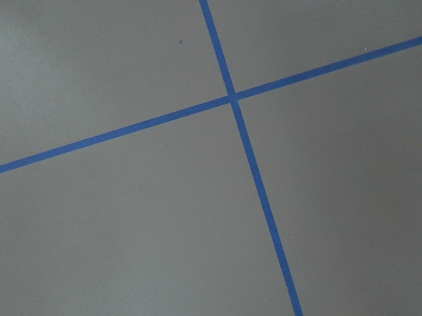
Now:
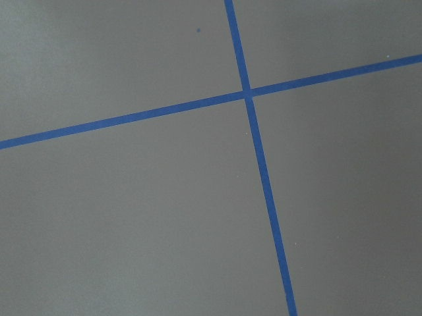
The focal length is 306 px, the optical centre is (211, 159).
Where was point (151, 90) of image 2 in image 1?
[140, 103]
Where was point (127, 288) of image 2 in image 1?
[134, 295]
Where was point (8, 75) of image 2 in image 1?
[5, 101]
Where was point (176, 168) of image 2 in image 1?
[171, 175]
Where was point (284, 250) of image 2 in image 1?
[282, 245]
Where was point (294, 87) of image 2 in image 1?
[277, 87]
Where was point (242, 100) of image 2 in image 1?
[229, 104]
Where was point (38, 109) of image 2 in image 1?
[36, 131]
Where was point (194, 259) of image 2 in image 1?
[196, 261]
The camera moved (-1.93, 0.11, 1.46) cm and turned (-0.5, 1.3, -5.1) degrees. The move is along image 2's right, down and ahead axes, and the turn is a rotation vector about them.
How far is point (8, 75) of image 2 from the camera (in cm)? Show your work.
In image 1: (5, 101)
Lens distortion: small
Corrected for the turn = (5, 101) rotated by (0.5, -1.3, 5.1) degrees = (1, 79)
Shift in x = 1 − 8 = -7 px, too small to triangulate
Depth by eye ≈ 39.5 cm
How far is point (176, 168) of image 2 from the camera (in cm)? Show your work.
In image 1: (171, 175)
Lens distortion: small
Corrected for the turn = (171, 175) rotated by (0.5, -1.3, 5.1) degrees = (163, 168)
Shift in x = 163 − 176 = -13 px
Pixels from centre = 163 − 211 = -48 px
Depth = (focal length × move right − pixels from centre × move ahead) / shift = (306 × (-1.93) − (-48) × 1.46) / (-13) = (-590.58 − (-70.08)) / (-13) = -520.5 / (-13) = 40.0 cm
